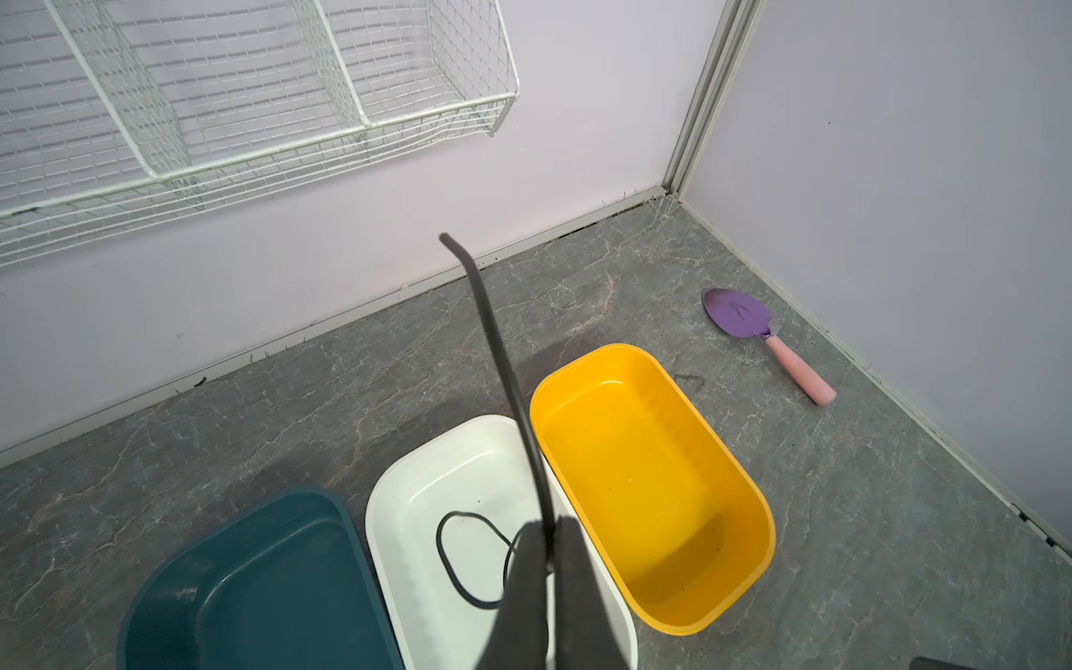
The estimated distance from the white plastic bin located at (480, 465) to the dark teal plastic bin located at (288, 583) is 19.7 cm.
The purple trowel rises 2.8 cm from the countertop.
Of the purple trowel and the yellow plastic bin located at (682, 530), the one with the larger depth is the purple trowel.
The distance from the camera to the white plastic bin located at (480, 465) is 41.6 cm.
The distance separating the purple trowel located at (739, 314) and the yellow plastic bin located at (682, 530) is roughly 28.9 cm.
